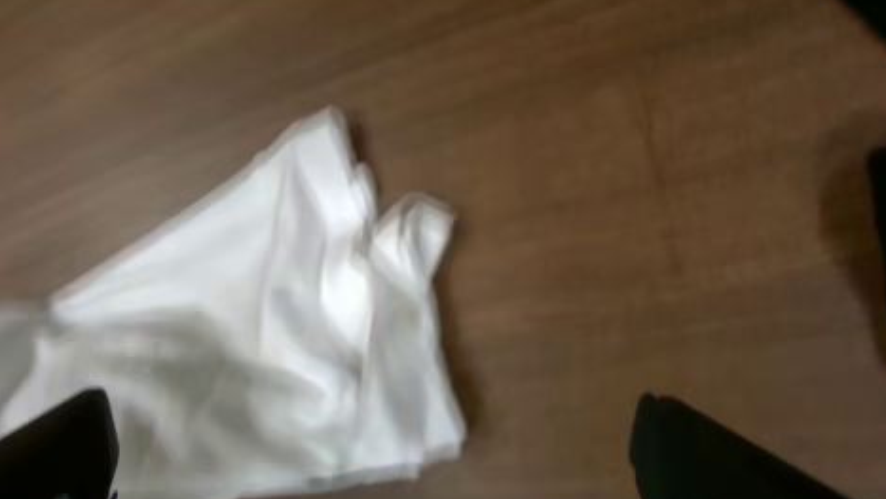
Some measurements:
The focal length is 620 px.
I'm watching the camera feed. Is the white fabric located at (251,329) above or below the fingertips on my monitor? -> above
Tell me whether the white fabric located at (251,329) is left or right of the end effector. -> left
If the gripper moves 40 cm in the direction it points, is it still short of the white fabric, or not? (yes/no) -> no
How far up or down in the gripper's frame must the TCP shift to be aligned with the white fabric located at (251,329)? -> down 14.3 cm
